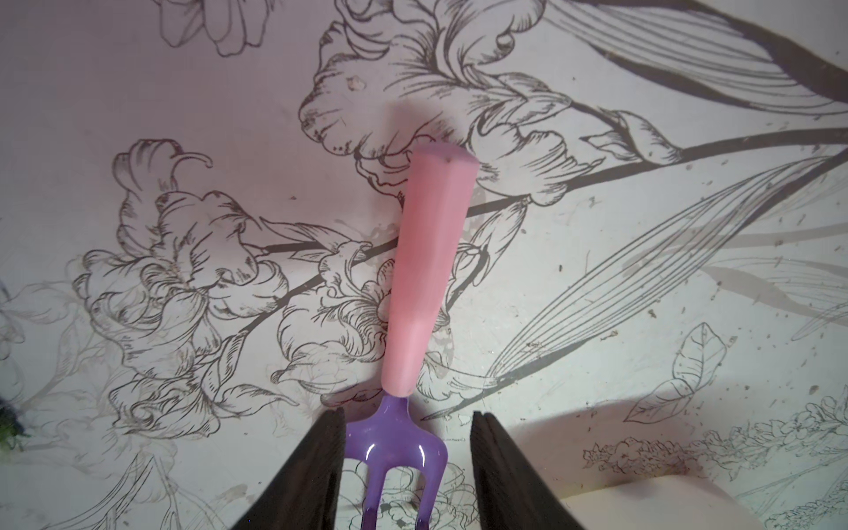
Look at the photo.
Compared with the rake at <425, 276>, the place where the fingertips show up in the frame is lower.
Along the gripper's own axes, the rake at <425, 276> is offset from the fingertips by 0.6 centimetres right, 3.0 centimetres up and 3.8 centimetres forward.
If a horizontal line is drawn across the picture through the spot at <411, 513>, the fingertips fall above it.
